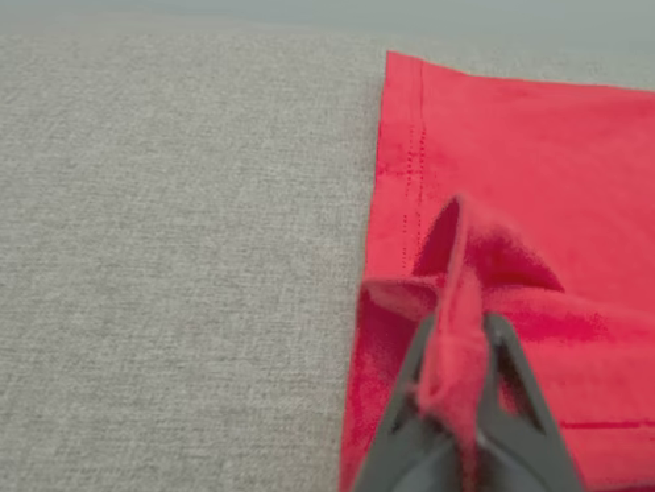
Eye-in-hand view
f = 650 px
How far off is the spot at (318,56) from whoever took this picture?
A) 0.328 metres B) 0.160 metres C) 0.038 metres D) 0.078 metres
A
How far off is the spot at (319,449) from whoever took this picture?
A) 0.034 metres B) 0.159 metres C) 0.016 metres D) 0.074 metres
B
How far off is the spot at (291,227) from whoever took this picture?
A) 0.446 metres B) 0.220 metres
B
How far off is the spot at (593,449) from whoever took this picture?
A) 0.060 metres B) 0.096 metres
B
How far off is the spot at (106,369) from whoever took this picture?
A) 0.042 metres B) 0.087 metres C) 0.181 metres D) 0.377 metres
C
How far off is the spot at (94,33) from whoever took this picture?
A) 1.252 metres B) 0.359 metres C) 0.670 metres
B
